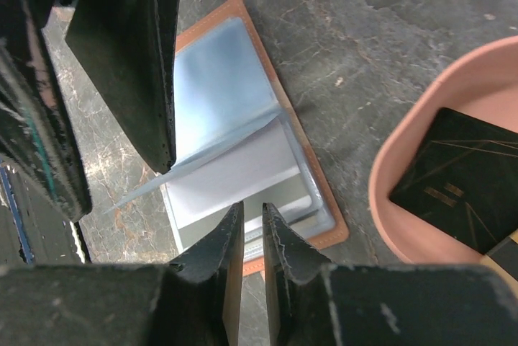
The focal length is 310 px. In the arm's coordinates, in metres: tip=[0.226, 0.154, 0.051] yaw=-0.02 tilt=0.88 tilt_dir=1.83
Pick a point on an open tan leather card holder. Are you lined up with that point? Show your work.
Open tan leather card holder: at (239, 169)
Spot straight below the gripper: (275, 197)
Error right in the picture: about -0.016 m
Error up in the picture: about 0.018 m
Picture right, in the arm's axes = (cos(yaw), sin(yaw)) = (cos(-0.02), sin(-0.02)) = (1.000, -0.020)
Picture up, in the arm's axes = (-sin(yaw), cos(yaw)) = (0.020, 1.000)
Move = error right * picture right + error up * picture up = -0.016 * (1.000, -0.020) + 0.018 * (0.020, 1.000) = (-0.016, 0.018) m
Target = tip + move = (0.226, 0.154) + (-0.016, 0.018) = (0.210, 0.172) m
Distance to move = sqrt((-0.016)^2 + 0.018^2) = 0.024 m
Lined up (within 0.02 m)? 0.024 >= 0.02, so no
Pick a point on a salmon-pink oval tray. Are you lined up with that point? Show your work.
Salmon-pink oval tray: at (402, 138)
Spot straight below the gripper: (275, 197)
Error right in the picture: about 0.066 m
Error up in the picture: about 0.033 m
Picture right, in the arm's axes = (cos(yaw), sin(yaw)) = (cos(-0.02), sin(-0.02)) = (1.000, -0.020)
Picture up, in the arm's axes = (-sin(yaw), cos(yaw)) = (0.020, 1.000)
Move = error right * picture right + error up * picture up = 0.066 * (1.000, -0.020) + 0.033 * (0.020, 1.000) = (0.067, 0.032) m
Target = tip + move = (0.226, 0.154) + (0.067, 0.032) = (0.293, 0.186) m
Distance to move = sqrt(0.067^2 + 0.032^2) = 0.074 m
Lined up (within 0.02 m)? 0.074 >= 0.02, so no
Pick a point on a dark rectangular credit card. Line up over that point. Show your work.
Dark rectangular credit card: at (477, 181)
Spot straight below the gripper: (275, 197)
Error right in the picture: about 0.104 m
Error up in the picture: about 0.013 m
Picture right, in the arm's axes = (cos(yaw), sin(yaw)) = (cos(-0.02), sin(-0.02)) = (1.000, -0.020)
Picture up, in the arm's axes = (-sin(yaw), cos(yaw)) = (0.020, 1.000)
Move = error right * picture right + error up * picture up = 0.104 * (1.000, -0.020) + 0.013 * (0.020, 1.000) = (0.104, 0.011) m
Target = tip + move = (0.226, 0.154) + (0.104, 0.011) = (0.330, 0.165) m
Distance to move = sqrt(0.104^2 + 0.011^2) = 0.105 m
Lined up to begin with (within 0.02 m)? 0.105 >= 0.02, so no
